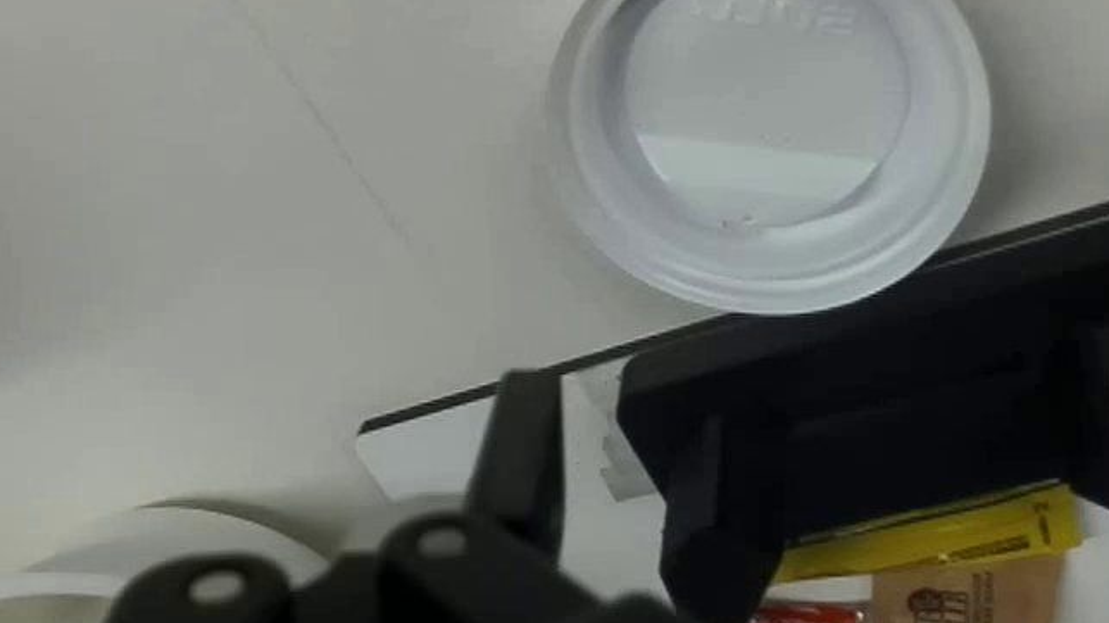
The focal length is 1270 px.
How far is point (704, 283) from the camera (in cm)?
28.8
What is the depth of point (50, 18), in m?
0.28
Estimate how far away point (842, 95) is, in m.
0.27
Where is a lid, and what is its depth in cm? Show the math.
Position in the image: (766, 114)
Endpoints: (552, 116), (990, 116)
Span in the image = 990 - 552 = 438 px
Physical span ≈ 9.1 cm
Depth = focal length * physical span / span in the image = 1270 * 9.1 / 438 = 26.4 cm
